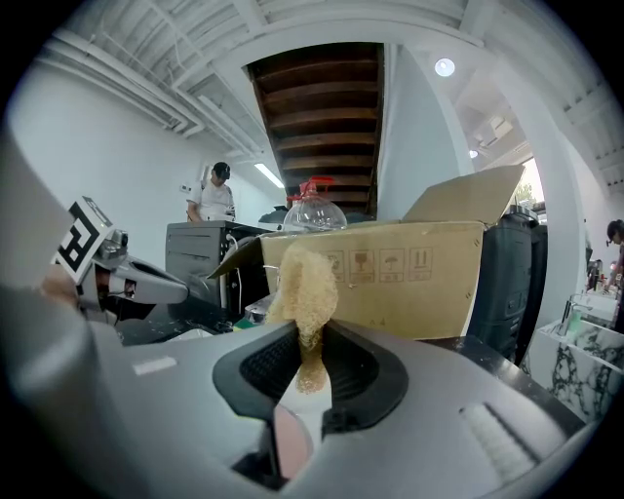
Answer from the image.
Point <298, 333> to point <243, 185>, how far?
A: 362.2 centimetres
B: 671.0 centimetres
A

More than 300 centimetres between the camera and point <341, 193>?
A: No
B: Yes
A

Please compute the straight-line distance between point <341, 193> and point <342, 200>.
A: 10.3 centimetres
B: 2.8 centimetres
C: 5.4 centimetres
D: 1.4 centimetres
A

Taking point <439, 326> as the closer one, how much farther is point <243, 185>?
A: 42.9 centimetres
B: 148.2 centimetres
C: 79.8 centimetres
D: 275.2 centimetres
D

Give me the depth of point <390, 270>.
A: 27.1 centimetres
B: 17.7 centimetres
A

